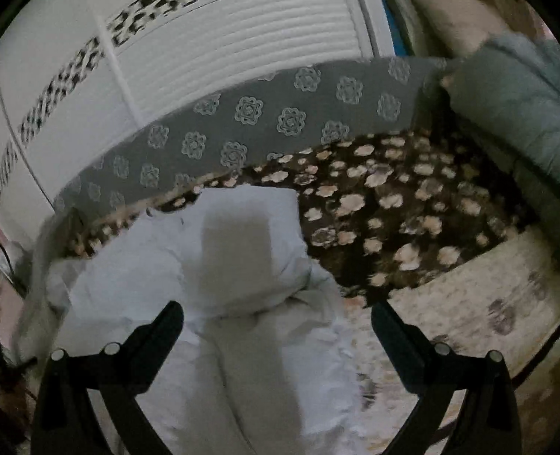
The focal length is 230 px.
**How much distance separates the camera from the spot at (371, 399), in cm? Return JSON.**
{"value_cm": 16.2}

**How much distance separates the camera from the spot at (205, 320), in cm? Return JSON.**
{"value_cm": 25.6}

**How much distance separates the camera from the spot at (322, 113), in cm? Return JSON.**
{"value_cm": 54.2}

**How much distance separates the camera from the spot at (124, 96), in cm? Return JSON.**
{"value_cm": 63.8}

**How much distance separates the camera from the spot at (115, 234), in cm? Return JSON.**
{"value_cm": 52.6}

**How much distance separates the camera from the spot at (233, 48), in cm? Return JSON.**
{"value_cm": 59.3}

